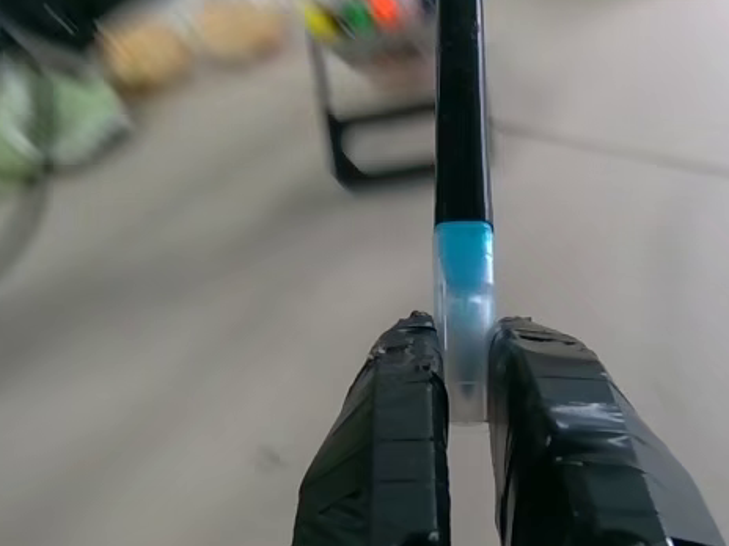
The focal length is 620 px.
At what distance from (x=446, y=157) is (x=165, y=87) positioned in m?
0.410

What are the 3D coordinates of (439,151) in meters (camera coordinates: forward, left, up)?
(0.115, -0.014, 0.023)

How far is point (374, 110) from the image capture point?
302 millimetres

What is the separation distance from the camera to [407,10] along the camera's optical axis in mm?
277

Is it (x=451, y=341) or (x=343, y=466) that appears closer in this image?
(x=343, y=466)

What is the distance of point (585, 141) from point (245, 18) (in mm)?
288

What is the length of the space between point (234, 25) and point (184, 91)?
0.061 metres

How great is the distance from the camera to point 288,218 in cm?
29.9

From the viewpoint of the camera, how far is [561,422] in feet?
0.209

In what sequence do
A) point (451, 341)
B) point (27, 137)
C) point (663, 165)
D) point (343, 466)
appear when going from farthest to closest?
point (27, 137), point (663, 165), point (451, 341), point (343, 466)

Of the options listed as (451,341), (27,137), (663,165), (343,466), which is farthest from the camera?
(27,137)

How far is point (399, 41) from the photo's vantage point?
292 millimetres

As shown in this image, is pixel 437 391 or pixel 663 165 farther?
pixel 663 165

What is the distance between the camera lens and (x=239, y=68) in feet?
1.571

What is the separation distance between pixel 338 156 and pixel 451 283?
0.693ft

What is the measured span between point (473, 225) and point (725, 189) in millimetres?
187

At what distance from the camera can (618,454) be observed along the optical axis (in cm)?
6.0

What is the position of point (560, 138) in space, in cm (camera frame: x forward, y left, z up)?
(29.8, -9.5, 6.5)

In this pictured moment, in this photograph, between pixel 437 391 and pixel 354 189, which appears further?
pixel 354 189

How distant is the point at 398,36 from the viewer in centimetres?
28.6

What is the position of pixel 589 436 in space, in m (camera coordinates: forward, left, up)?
(0.062, -0.023, -0.017)

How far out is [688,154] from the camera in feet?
0.865

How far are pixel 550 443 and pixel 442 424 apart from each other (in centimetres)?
1.2
